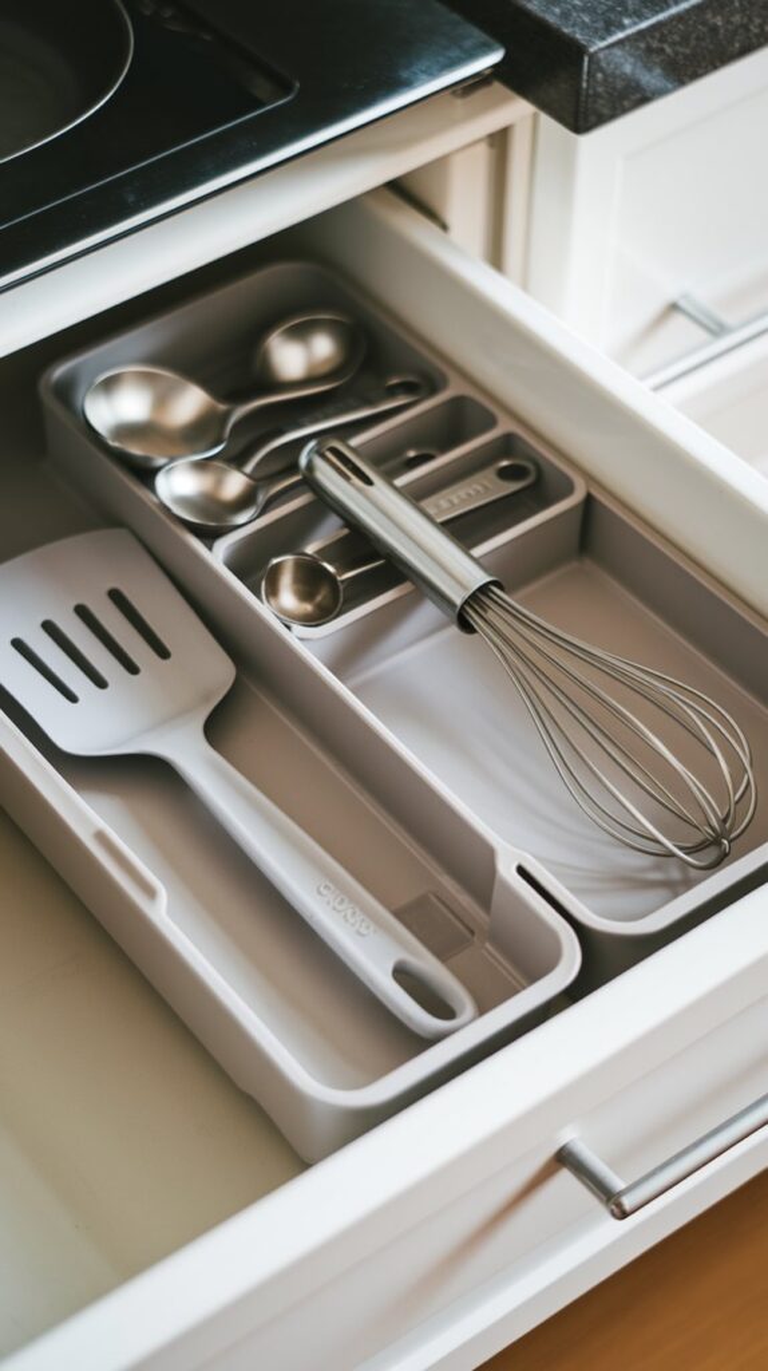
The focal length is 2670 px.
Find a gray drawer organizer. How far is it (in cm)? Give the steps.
Pixel: (383, 739)
Edges: (308, 267), (431, 1082)
Size in the image = sqrt((431 - 308)^2 + (1082 - 267)^2) = 824 px
Physical size ≈ 30.9 cm
Distance from the camera = focal length * physical size / size in the image = 2670 * 30.9 / 824 = 100.1 cm
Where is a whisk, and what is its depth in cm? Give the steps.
Pixel: (571, 684)
Edges: (308, 446), (735, 837)
Size in the image = sqrt((735 - 308)^2 + (837 - 446)^2) = 579 px
Physical size ≈ 21.7 cm
Distance from the camera = focal length * physical size / size in the image = 2670 * 21.7 / 579 = 100.1 cm
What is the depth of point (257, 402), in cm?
112.2
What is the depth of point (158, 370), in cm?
110.6
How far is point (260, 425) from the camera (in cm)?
114.2
